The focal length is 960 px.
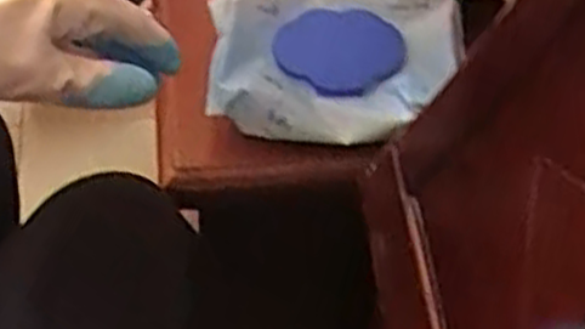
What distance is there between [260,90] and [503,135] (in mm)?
169

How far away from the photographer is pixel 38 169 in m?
0.767

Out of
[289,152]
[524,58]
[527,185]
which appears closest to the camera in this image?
[524,58]

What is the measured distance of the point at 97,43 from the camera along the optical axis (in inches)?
21.75

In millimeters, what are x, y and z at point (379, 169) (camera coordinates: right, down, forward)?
(60, 3, 666)

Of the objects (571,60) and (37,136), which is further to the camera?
(37,136)

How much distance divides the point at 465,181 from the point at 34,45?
0.317m

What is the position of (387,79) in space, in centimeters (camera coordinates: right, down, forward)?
(7.1, -6.3, 71.2)

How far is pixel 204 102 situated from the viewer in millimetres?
696

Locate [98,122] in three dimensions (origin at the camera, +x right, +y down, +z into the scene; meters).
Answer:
(-0.148, -0.033, 0.738)

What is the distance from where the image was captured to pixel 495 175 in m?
0.654

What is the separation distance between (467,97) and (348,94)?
12.2 centimetres

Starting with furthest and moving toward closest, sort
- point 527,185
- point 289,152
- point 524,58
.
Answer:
1. point 289,152
2. point 527,185
3. point 524,58

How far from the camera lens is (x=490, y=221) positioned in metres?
0.676

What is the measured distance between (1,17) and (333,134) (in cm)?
26.7

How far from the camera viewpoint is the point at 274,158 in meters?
0.712

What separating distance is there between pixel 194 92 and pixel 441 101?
0.178 meters

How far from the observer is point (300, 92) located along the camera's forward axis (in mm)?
683

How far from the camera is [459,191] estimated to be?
2.234 ft

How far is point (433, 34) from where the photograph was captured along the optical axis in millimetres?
703

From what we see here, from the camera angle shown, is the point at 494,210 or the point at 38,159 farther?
the point at 38,159

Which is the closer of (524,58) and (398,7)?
(524,58)

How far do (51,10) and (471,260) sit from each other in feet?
1.157
